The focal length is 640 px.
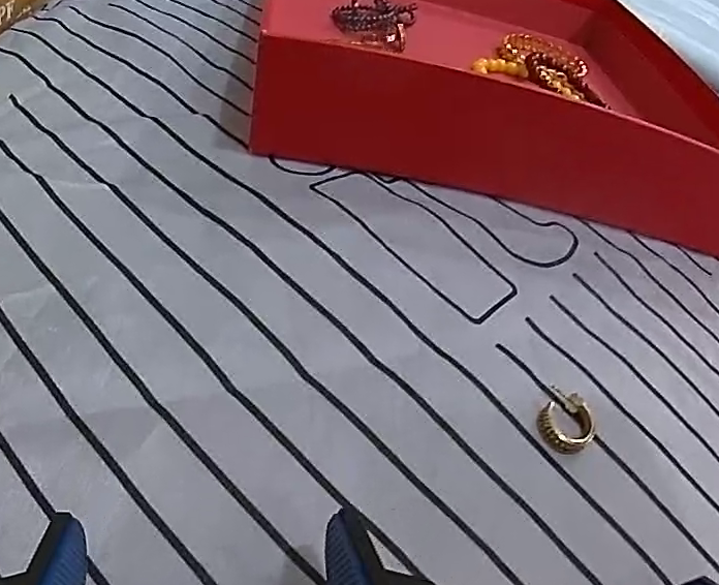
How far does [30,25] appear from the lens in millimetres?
277

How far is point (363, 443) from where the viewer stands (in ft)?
0.510

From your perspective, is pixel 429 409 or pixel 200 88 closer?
pixel 429 409

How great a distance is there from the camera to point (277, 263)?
0.622 feet

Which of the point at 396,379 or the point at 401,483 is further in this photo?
the point at 396,379

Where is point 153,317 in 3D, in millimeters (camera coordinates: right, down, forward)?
(-55, 6, 165)

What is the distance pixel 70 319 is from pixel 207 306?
0.124 ft

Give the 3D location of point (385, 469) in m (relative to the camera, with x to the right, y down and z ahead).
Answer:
(0.007, 0.043, 0.152)

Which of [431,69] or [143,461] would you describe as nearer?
[143,461]

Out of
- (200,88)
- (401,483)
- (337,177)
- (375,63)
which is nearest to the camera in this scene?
(401,483)

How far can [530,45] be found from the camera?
38.9 cm

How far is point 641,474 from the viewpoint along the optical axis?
0.172 meters

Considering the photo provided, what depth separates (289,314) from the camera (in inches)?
6.99

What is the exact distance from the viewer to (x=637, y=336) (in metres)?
0.214

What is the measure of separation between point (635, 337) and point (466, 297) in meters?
0.068

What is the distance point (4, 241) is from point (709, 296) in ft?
0.885

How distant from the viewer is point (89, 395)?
0.143m

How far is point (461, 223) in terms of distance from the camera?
0.226 metres

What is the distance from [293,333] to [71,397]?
6.2cm

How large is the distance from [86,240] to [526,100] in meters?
0.154

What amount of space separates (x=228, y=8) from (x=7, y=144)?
0.572 ft

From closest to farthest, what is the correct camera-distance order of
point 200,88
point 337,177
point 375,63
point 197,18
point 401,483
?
point 401,483, point 375,63, point 337,177, point 200,88, point 197,18

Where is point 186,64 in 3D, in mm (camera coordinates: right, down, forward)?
(-73, -105, 268)
